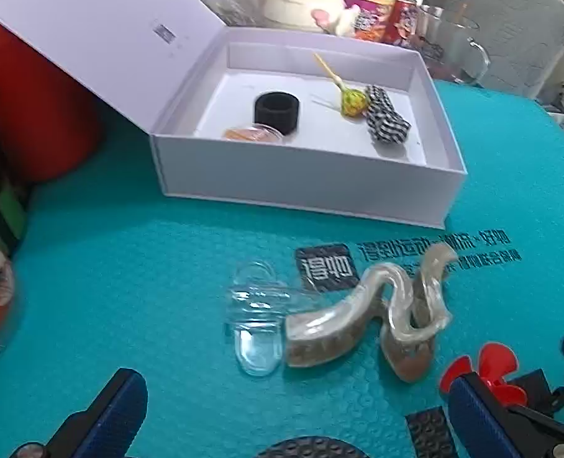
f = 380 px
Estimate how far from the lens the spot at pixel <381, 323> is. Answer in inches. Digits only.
9

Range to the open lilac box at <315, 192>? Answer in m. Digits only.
0.27

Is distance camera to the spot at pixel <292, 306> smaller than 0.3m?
Yep

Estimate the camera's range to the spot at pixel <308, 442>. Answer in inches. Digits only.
7

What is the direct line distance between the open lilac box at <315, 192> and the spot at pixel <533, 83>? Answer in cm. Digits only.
68

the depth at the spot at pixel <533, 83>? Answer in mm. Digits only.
635

